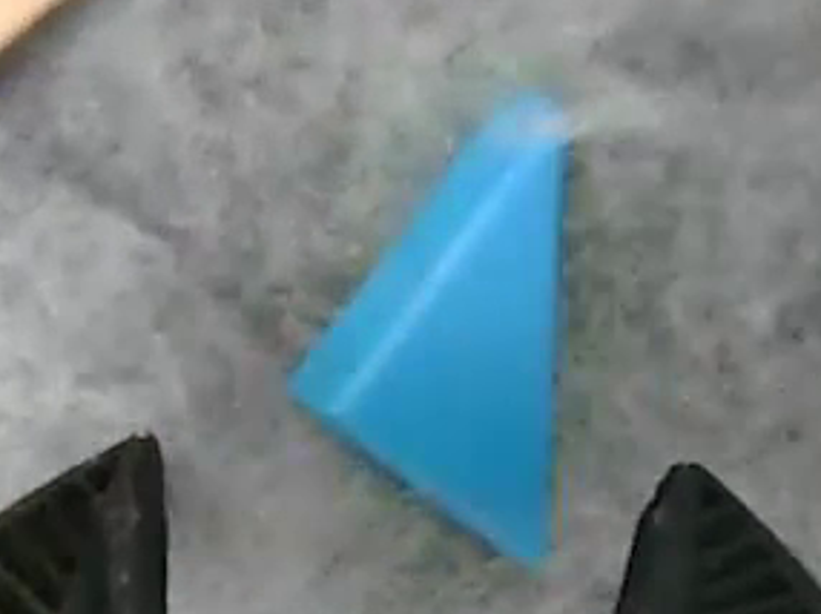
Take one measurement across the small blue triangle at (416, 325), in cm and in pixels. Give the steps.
Real span ≈ 2.1 cm
Endpoints: (333, 322), (554, 330)
Span in pixels = √((554 - 333)² + (330 - 322)²) = 221 px
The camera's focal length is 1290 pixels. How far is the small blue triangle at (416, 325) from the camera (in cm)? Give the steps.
Distance from the camera = focal length × real span / span in pixels = 1290 × 2.1 / 221 = 12.3 cm
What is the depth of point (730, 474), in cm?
13.5
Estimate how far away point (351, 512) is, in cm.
13.5
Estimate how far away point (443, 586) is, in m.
0.14
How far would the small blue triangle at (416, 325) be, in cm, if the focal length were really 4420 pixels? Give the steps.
Distance from the camera = focal length × real span / span in pixels = 4420 × 2.1 / 221 = 42.0 cm
